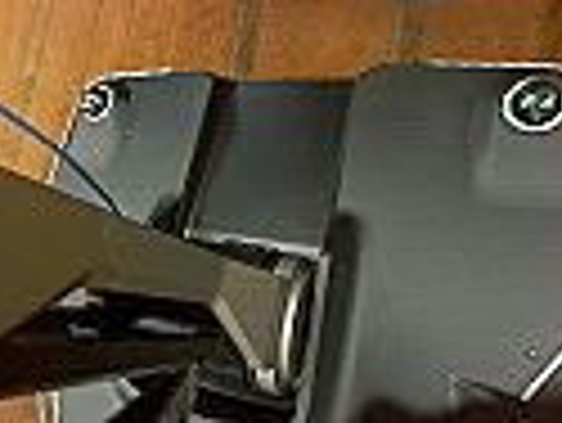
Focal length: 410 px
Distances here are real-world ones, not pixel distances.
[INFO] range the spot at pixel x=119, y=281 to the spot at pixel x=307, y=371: 243 mm
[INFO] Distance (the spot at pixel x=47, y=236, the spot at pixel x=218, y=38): 793 mm
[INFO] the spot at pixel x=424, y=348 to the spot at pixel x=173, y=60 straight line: 772 mm
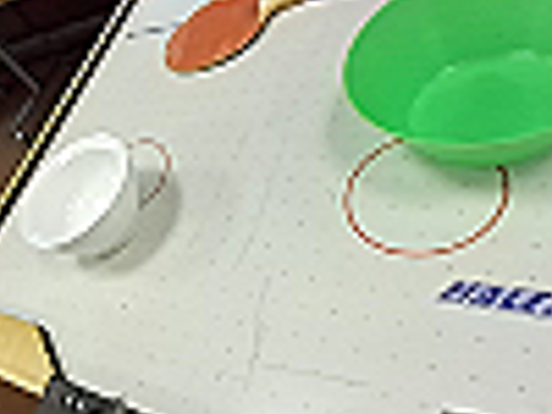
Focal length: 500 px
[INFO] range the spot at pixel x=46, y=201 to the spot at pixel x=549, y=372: 482 mm
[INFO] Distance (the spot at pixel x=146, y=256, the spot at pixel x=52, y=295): 118 mm
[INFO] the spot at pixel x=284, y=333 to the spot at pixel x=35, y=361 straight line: 252 mm
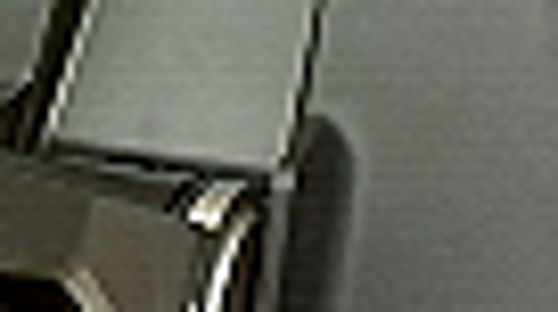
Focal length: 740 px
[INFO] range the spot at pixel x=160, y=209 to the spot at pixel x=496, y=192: 180 mm
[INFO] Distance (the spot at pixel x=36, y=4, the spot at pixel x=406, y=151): 273 mm
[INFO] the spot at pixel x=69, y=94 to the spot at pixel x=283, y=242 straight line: 198 mm
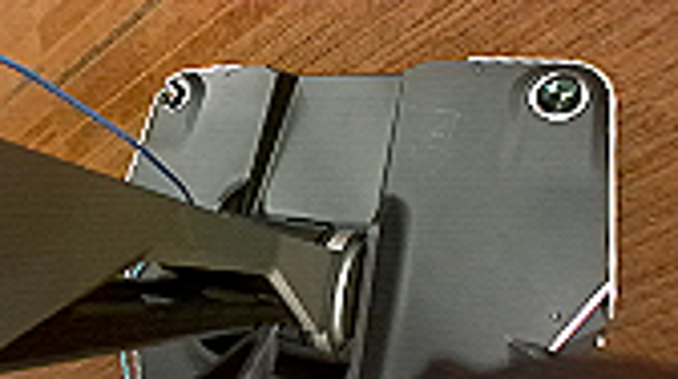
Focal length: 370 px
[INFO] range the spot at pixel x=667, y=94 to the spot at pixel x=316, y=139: 565 mm
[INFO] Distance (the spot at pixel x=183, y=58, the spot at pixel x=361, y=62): 479 mm
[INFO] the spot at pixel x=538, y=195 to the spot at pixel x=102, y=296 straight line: 385 mm
